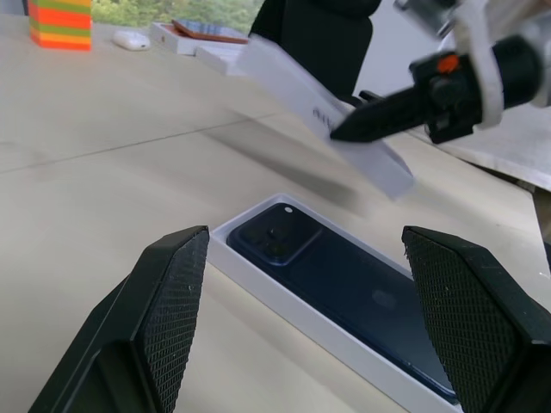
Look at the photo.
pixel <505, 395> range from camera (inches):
2.4
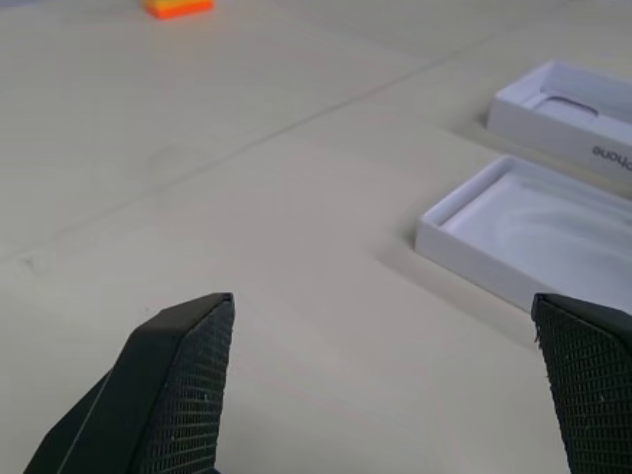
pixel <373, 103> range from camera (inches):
16.8
